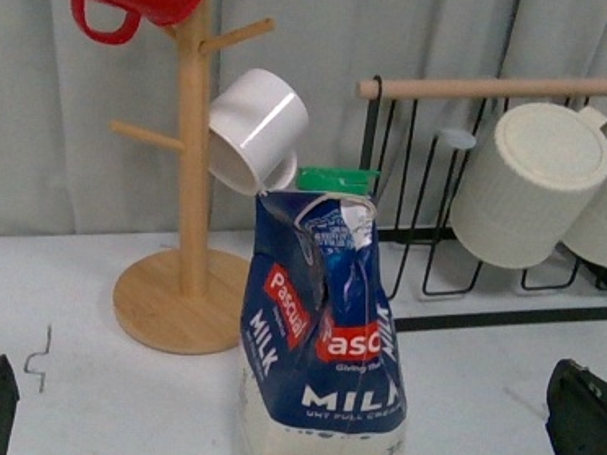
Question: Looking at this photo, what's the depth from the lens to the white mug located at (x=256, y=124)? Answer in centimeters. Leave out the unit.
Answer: 45

